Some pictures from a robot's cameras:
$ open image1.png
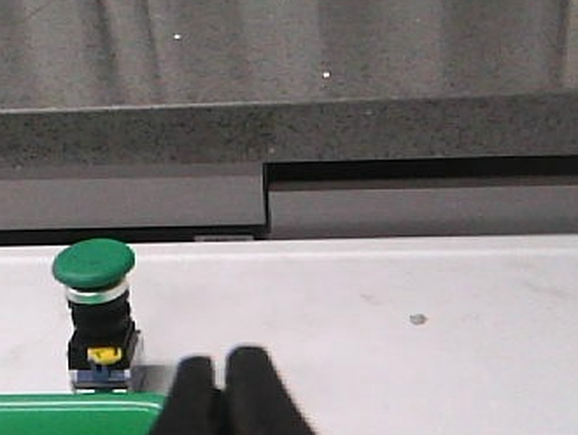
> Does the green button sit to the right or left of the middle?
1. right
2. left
2
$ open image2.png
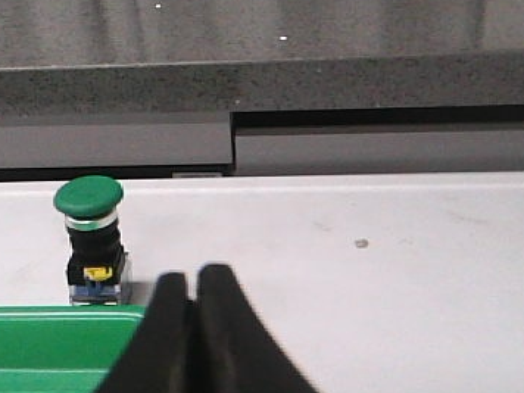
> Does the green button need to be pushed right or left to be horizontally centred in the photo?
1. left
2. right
2
